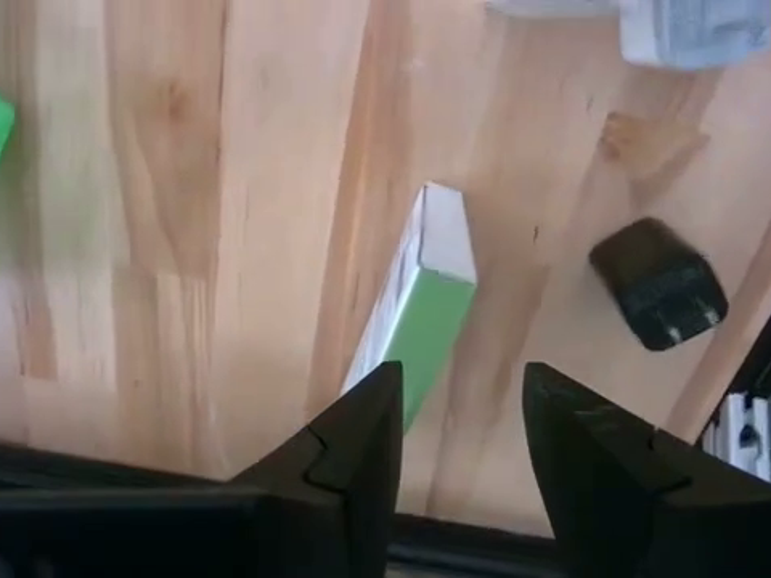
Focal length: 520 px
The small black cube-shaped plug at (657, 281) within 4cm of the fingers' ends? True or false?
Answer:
False
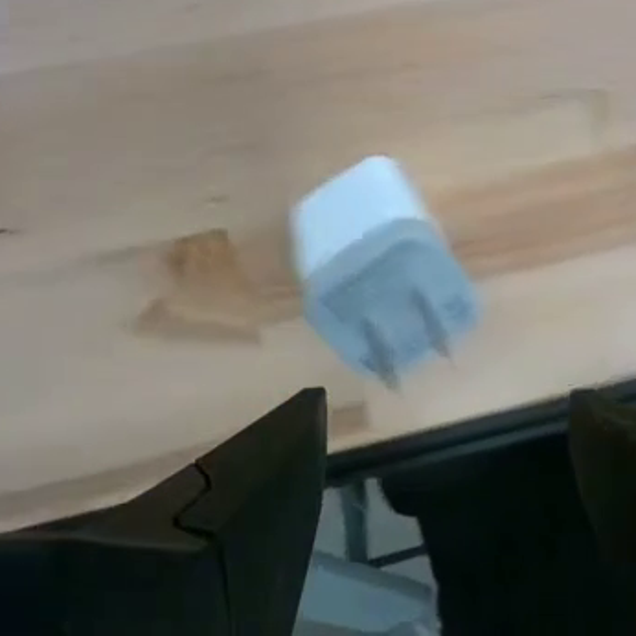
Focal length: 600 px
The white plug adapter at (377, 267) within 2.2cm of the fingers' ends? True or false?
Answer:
False
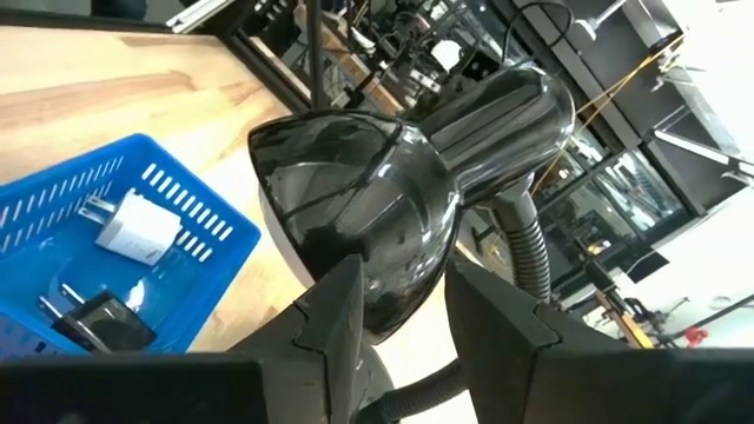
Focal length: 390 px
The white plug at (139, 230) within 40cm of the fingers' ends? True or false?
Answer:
True
